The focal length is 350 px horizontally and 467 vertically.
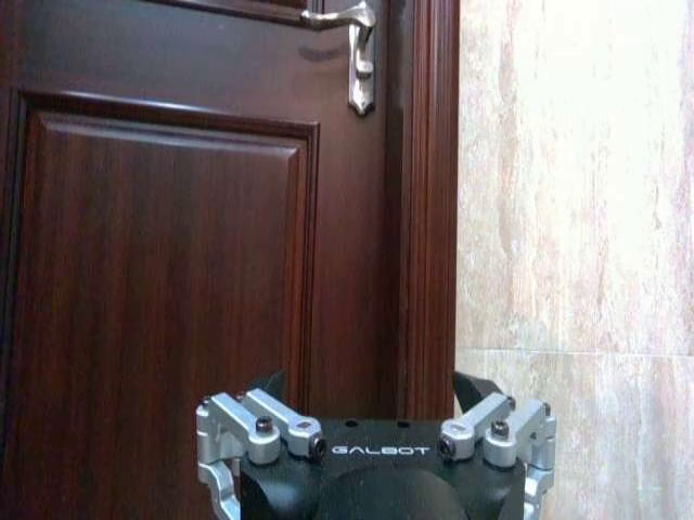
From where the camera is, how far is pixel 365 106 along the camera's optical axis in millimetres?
587

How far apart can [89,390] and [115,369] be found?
0.132 ft

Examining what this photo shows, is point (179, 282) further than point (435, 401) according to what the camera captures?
Yes

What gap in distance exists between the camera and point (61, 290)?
50.7cm

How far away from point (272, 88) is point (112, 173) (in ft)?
0.861

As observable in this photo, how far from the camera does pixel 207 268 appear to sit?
1.783 feet

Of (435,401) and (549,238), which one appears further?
(549,238)

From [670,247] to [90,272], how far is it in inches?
35.33

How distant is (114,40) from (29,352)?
367 millimetres

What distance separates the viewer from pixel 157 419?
52.2 cm

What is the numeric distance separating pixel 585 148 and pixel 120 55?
0.728 metres

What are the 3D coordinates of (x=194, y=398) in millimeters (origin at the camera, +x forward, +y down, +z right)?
(531, 151, -240)

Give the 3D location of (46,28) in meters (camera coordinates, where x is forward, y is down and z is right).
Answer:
(0.522, -0.265, -0.458)

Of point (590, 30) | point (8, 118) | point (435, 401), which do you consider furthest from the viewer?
point (590, 30)

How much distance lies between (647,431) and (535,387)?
0.634ft

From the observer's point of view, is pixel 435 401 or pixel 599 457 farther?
pixel 599 457

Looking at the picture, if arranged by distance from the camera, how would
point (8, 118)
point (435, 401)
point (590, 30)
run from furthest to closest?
point (590, 30) > point (8, 118) > point (435, 401)

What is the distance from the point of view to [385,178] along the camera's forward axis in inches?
22.85

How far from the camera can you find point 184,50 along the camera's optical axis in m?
0.552

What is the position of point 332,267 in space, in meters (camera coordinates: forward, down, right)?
(0.575, 0.002, -0.034)

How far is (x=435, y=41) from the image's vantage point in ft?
1.635

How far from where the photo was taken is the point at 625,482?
0.525 metres

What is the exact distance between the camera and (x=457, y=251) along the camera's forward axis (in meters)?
0.486
